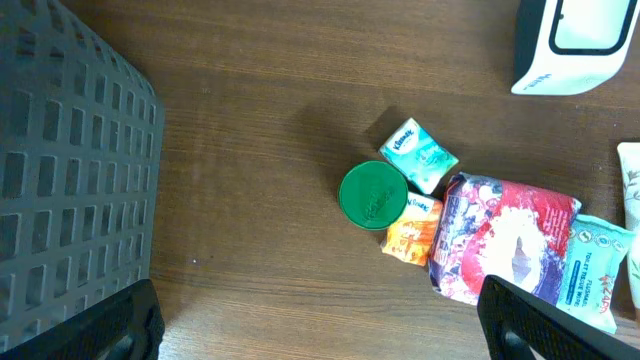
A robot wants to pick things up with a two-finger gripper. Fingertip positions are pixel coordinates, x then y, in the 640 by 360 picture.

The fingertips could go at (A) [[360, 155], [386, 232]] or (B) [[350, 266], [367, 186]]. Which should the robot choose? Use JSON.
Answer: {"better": "A", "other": "finger_hits_object"}

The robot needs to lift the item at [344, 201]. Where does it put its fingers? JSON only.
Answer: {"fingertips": [[361, 234], [377, 154]]}

